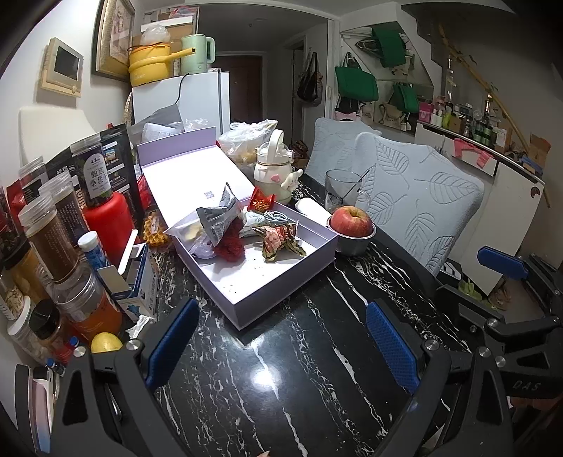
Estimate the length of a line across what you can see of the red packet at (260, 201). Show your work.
True size ≈ 4.5 cm
Opposite edges: (251, 198), (272, 206)
Apparent size = √((272 − 251)² + (206 − 198)²) = 22 px
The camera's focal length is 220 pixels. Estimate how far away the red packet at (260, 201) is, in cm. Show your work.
Depth = focal length × true size ÷ apparent size = 220 × 4.5 ÷ 22 = 45.0 cm
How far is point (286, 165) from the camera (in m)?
0.499
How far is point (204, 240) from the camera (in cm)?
36.5
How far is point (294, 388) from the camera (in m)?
0.210
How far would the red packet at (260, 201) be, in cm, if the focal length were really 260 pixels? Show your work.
Depth = focal length × true size ÷ apparent size = 260 × 4.5 ÷ 22 = 53.2 cm
